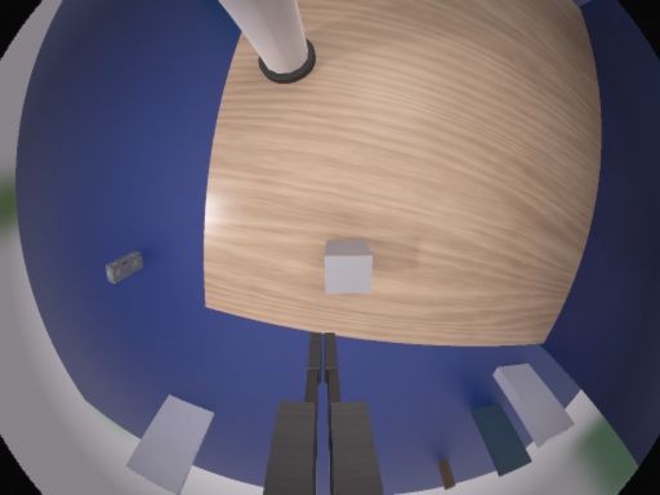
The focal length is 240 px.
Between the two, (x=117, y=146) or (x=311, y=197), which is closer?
(x=311, y=197)

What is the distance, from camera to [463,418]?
1578 mm

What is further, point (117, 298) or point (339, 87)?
point (117, 298)

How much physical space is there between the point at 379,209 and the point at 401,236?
5.8cm

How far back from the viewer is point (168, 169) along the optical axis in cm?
101.6

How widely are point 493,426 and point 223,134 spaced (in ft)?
8.464

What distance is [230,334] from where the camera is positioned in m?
1.296

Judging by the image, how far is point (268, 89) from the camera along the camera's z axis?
30.7cm

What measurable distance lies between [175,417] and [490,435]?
2731mm

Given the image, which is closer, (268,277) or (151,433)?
(268,277)

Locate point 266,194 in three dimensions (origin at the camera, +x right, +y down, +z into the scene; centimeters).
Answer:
(-10.1, -8.5, 35.7)

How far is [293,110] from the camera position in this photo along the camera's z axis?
0.318 meters

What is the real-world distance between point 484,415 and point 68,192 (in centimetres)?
409.2

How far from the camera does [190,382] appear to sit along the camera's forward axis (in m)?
1.480

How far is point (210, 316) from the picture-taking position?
1.263 meters

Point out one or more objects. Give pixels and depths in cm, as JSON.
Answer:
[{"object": "block", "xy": [347, 267], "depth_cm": 30.2}]

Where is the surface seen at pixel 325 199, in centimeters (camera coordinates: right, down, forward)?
(-0.7, -7.4, 35.8)

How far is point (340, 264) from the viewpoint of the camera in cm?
30.2
